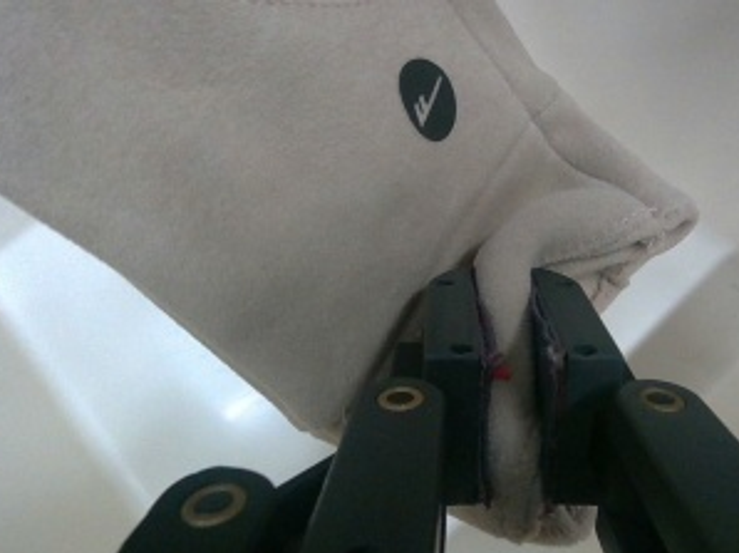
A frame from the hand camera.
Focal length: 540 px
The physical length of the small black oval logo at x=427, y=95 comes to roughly 1.8 cm.
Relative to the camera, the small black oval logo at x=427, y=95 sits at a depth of 11.8 cm.
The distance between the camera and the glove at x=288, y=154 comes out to 10.3 cm.
